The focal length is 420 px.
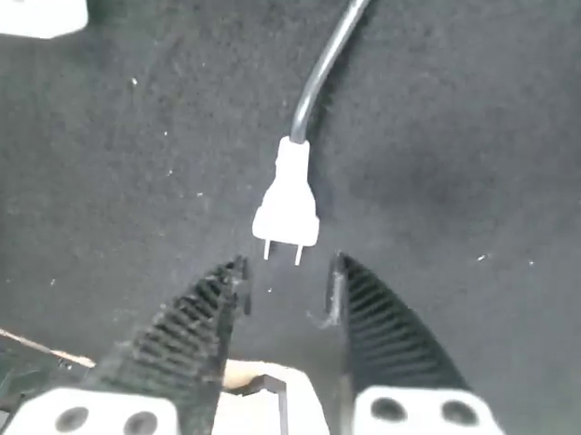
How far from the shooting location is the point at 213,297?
10.9 centimetres

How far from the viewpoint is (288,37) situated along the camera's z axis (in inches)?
5.07

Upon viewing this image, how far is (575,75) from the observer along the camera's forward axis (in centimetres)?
13.0

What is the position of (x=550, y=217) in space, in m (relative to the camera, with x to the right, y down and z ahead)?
(0.096, 0.000, 0.158)

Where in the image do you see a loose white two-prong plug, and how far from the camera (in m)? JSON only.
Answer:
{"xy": [288, 205], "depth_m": 0.158}

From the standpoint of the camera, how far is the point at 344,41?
5.01 inches

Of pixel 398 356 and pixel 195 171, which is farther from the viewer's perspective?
pixel 195 171

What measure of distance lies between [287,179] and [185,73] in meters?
0.050

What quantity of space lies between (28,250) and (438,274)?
0.576ft

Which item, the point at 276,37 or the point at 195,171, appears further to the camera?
the point at 195,171

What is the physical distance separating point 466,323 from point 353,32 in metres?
0.134

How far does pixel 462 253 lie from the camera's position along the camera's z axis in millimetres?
170

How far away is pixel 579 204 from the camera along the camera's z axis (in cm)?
15.4

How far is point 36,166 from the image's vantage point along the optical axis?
0.527 feet

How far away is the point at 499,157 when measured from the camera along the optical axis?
14.7cm

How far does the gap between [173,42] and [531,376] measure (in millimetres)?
213

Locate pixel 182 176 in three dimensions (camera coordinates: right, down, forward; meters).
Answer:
(-0.041, -0.016, 0.159)
